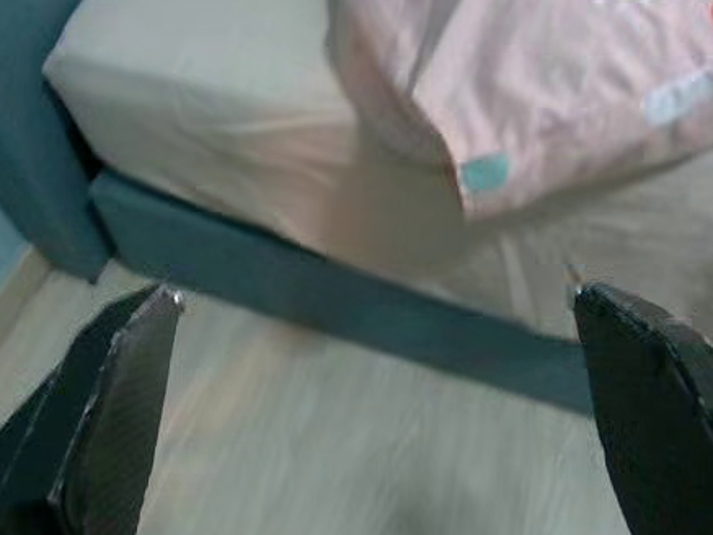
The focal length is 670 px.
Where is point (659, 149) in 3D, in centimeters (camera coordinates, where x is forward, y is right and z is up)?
(44.1, 19.9, 7.8)

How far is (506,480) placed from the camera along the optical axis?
0.81 m

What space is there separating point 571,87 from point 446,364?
507 mm

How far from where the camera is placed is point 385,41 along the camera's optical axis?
1.657ft

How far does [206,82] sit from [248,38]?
0.223 feet

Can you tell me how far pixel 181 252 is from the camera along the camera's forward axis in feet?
2.83

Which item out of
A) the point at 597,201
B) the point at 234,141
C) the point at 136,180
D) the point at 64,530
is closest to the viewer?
the point at 64,530

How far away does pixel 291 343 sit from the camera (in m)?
0.92

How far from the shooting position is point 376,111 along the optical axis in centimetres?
53.4

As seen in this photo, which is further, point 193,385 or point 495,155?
point 193,385

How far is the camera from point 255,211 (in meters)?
0.70

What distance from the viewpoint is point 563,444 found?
2.741 ft

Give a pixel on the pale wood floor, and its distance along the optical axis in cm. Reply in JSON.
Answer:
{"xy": [343, 498], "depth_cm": 80.3}

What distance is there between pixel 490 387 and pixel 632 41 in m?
0.55

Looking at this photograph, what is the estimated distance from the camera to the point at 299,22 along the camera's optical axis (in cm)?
65.3

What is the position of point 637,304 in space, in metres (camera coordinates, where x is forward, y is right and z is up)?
(0.099, 0.041, -0.005)

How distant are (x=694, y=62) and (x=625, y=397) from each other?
0.39m

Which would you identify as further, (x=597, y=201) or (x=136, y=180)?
(x=136, y=180)
